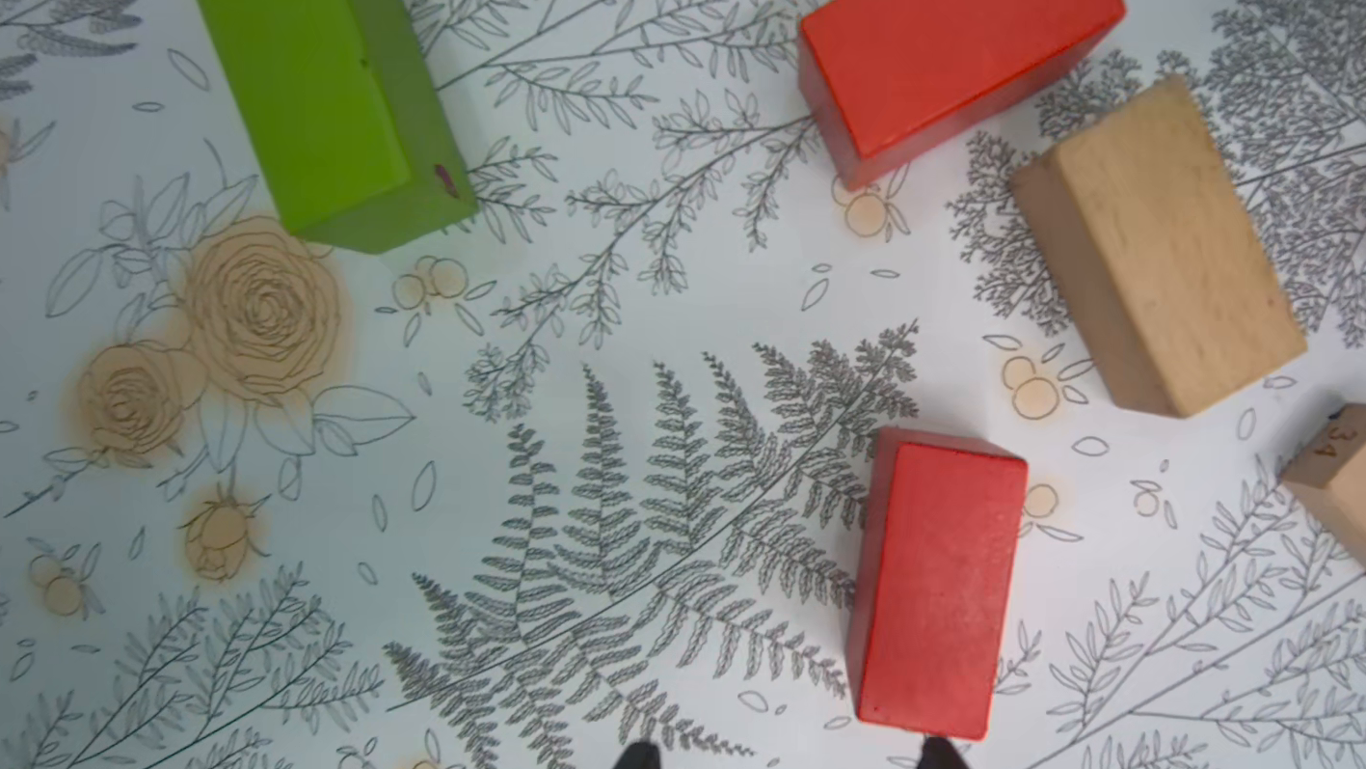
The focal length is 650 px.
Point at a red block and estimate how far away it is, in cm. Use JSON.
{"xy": [983, 16], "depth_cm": 12.9}
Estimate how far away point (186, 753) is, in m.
0.17
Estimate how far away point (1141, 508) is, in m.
0.16
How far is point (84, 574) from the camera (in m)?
0.17
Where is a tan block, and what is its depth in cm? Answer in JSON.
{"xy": [1138, 218], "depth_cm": 13.0}
